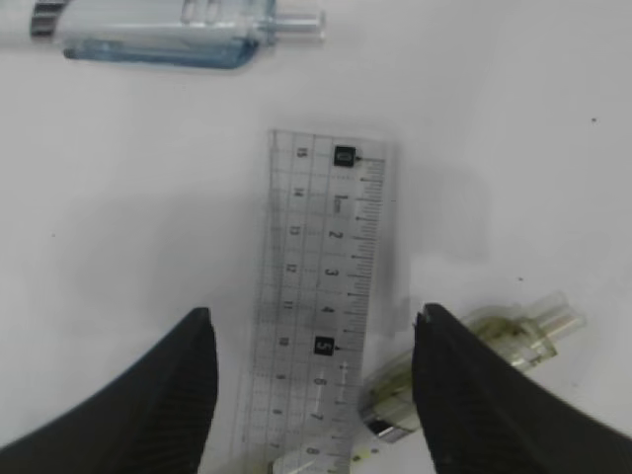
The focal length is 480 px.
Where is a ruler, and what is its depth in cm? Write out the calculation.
Location: (299, 392)
Opposite edges: (257, 301), (368, 314)
Size in pixels = sqrt((368 - 257)^2 + (314 - 301)^2) = 112 px
Real size ≈ 3.0 cm
Distance from the camera = focal length * real size / size in pixels = 480 * 3.0 / 112 = 12.9 cm
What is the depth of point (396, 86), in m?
0.12
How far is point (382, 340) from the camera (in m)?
0.14
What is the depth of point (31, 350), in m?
0.14
